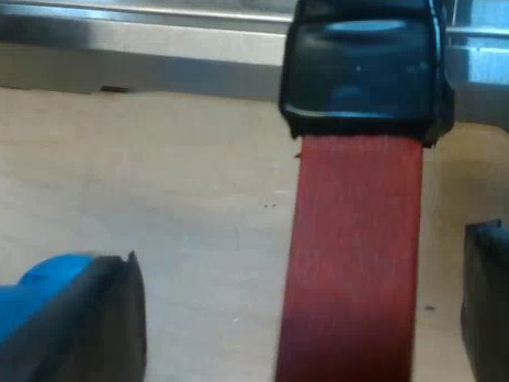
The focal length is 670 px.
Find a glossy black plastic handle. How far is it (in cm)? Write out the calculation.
Pixel: (364, 52)
Opposite edges: (298, 3), (440, 3)
Span in the image = 440 - 298 = 142 px
Actual span ~ 2.2 cm
Distance from the camera = focal length * actual span / span in the image = 670 * 2.2 / 142 = 10.4 cm
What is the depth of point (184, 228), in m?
0.273
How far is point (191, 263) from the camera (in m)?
0.269
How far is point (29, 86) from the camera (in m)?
0.283
